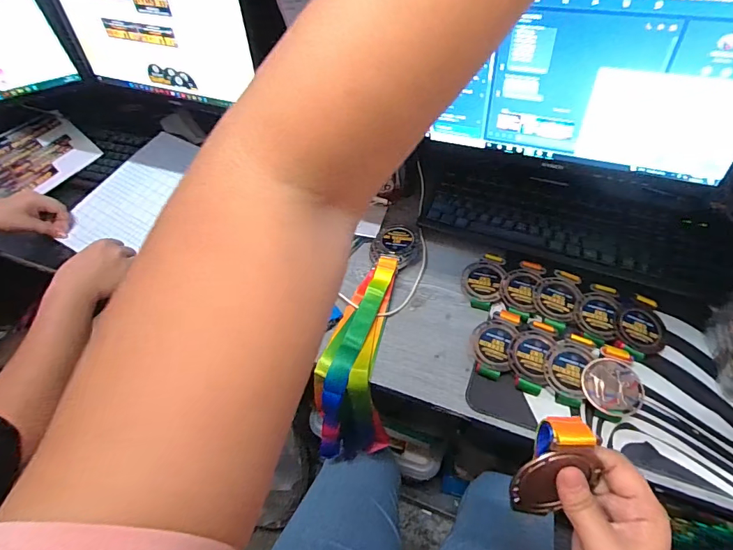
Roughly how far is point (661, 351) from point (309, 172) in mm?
528

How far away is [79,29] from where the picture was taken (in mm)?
858

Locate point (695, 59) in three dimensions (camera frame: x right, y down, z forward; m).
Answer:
(0.371, -0.242, 0.448)

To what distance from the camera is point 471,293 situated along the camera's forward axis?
572 millimetres

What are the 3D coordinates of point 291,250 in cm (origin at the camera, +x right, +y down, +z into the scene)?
(-3.0, -1.0, 16.9)

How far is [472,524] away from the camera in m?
0.612

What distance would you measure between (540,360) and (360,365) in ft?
0.714

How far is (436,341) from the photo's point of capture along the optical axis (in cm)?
54.6

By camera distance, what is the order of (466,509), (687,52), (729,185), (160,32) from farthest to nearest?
1. (160,32)
2. (466,509)
3. (729,185)
4. (687,52)

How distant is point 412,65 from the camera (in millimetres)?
156

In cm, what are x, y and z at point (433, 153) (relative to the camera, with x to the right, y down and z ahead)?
(11.0, -19.6, 66.7)

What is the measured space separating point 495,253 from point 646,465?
31.7 cm

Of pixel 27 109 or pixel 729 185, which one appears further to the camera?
pixel 27 109

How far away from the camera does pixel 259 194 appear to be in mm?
160

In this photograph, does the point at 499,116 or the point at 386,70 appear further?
the point at 499,116

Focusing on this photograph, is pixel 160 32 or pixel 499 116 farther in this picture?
pixel 160 32

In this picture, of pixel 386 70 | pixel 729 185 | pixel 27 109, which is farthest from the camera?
pixel 27 109

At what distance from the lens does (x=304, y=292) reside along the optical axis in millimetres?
176

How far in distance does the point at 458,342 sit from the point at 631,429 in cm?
21.4

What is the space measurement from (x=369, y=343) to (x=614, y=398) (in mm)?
294

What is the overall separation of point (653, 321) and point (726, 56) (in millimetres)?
307

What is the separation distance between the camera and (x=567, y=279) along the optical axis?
55.0 cm

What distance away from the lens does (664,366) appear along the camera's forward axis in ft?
1.577
